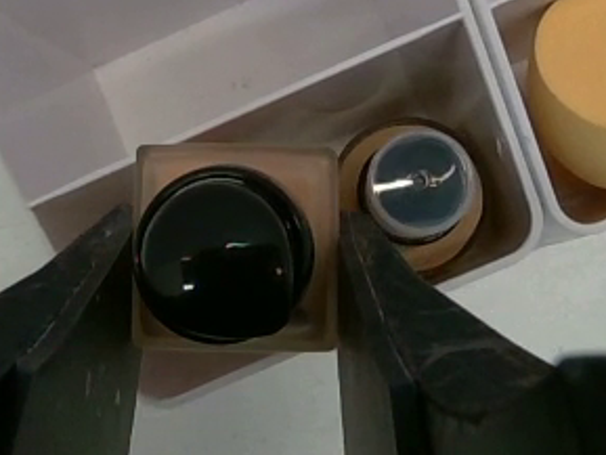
Q: Figure out whether pixel (227, 28) or pixel (261, 349) is nearer the camera.
(a) pixel (227, 28) (b) pixel (261, 349)
A: b
Q: camera to the black round cap at (225, 252) distance pls
(a) 124 millimeters (b) 564 millimeters (c) 265 millimeters (d) 58 millimeters
A: a
Q: Pixel (307, 244) is how far from the black round cap at (225, 252)?
A: 15 millimeters
Q: How far does the camera sit from pixel (307, 244)?
(a) 384 millimeters (b) 132 millimeters (c) 225 millimeters
A: b
Q: Find which of pixel (290, 198) and pixel (569, 296) lies farther from the camera.
(a) pixel (290, 198) (b) pixel (569, 296)
A: b
Q: i need the depth for pixel (330, 317)
(a) 525 millimeters (b) 137 millimeters (c) 268 millimeters
A: b
